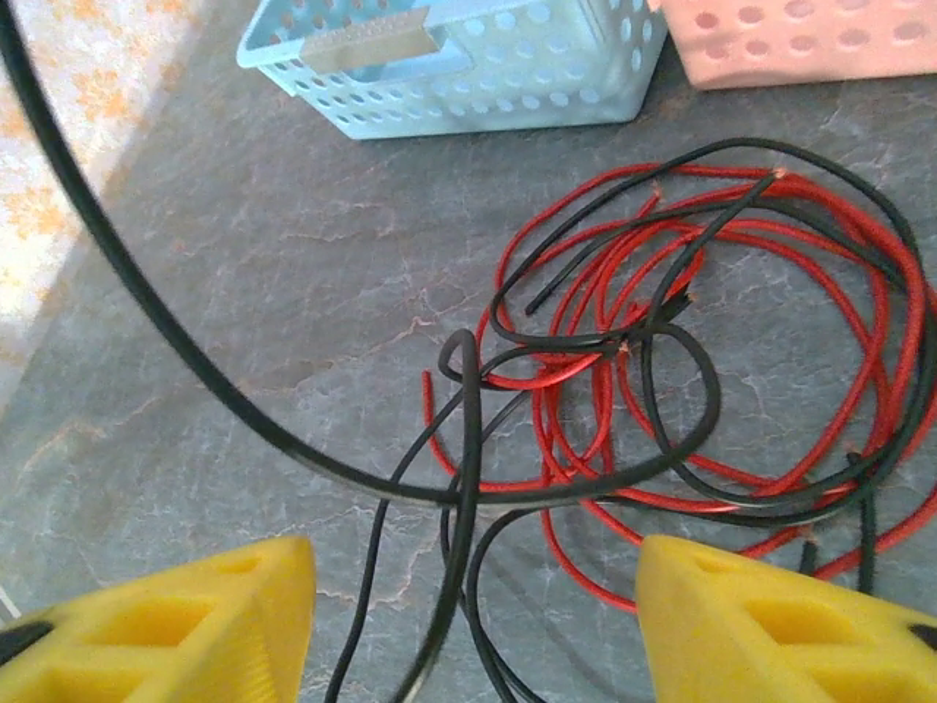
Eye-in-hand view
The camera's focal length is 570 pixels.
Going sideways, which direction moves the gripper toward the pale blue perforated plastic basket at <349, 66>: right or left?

left

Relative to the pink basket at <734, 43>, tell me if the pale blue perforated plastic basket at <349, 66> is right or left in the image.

left

